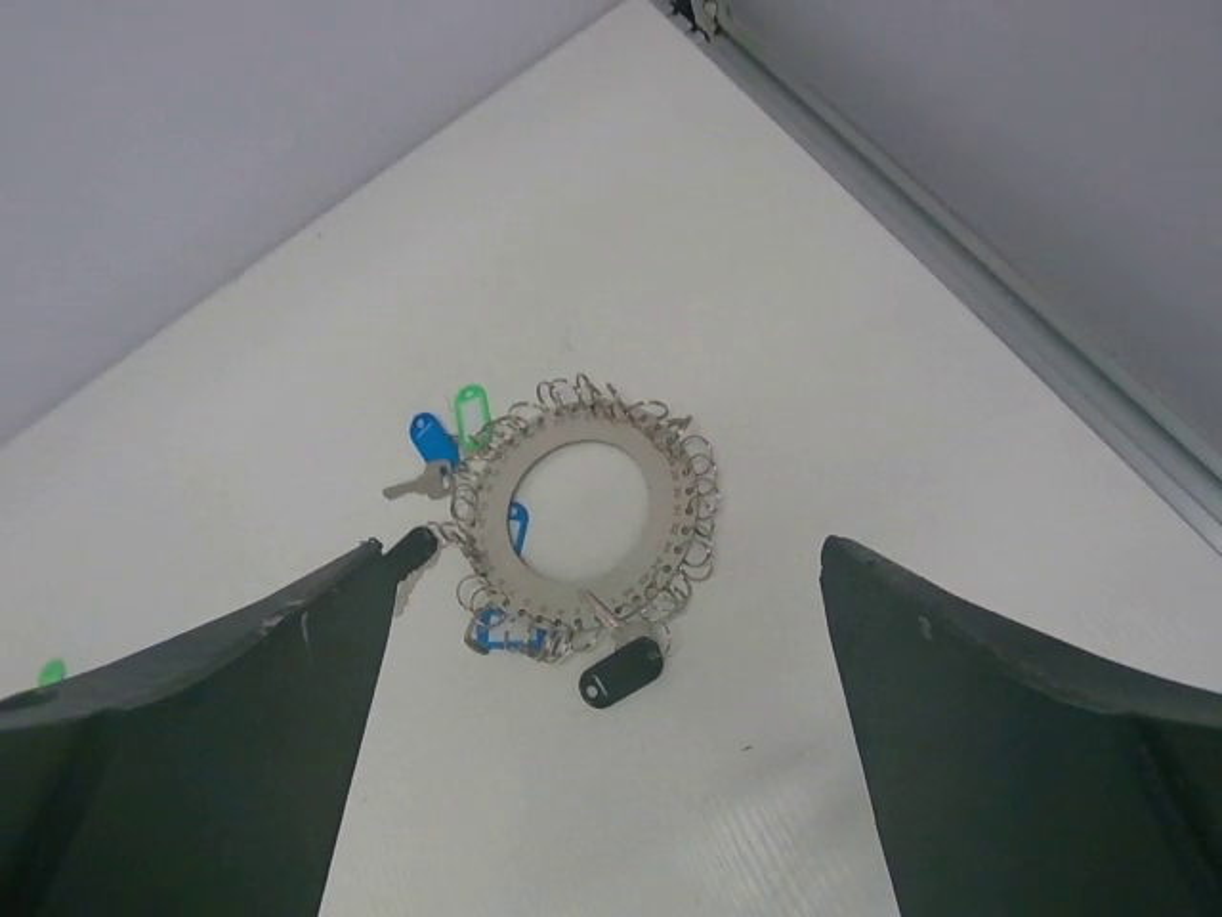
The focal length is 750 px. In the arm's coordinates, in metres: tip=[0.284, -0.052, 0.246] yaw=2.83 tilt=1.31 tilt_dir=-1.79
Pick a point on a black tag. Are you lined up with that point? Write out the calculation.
Black tag: at (625, 673)
Where the gripper would land if lowered straight down: (776, 693)
Offset right in the picture ≈ -0.072 m
Offset up in the picture ≈ 0.011 m
Picture right, in the arm's axes = (cos(yaw), sin(yaw)) = (cos(2.83), sin(2.83)) = (-0.952, 0.307)
Picture up, in the arm's axes = (-sin(yaw), cos(yaw)) = (-0.307, -0.952)
Move = offset right × picture right + offset up × picture up = -0.072 × (-0.952, 0.307) + 0.011 × (-0.307, -0.952) = (0.065, -0.033) m
Target = tip + move = (0.284, -0.052) + (0.065, -0.033) = (0.349, -0.085) m
Length of the move = √(0.065² + (-0.033)²) = 0.073 m
Lined up (within 0.02 m)? 0.073 ≥ 0.02, so no
